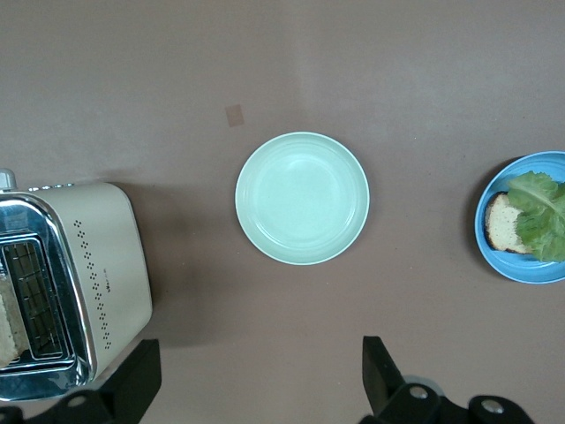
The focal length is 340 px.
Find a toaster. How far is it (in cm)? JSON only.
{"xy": [73, 261], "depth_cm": 38.4}
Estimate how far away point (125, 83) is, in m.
0.52
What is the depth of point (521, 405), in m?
0.58
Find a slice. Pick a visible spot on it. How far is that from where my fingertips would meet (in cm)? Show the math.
Where the fingertips would meet: at (263, 345), depth ≈ 16.4 cm
Slice: at (500, 215), depth ≈ 50.8 cm
Ahead = object depth - fingertip depth = 50.8 - 16.4 = 34.4 cm
Right of the fingertips ≈ 33.3 cm
Down from the fingertips ≈ -6.2 cm
Total distance = sqrt(ahead^2 + right^2 + down^2) = sqrt(34.4^2 + 33.3^2 + (-6.2)^2) = 48.3 cm
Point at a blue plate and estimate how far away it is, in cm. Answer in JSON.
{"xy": [523, 268], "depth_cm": 52.4}
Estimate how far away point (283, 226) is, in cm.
53.3
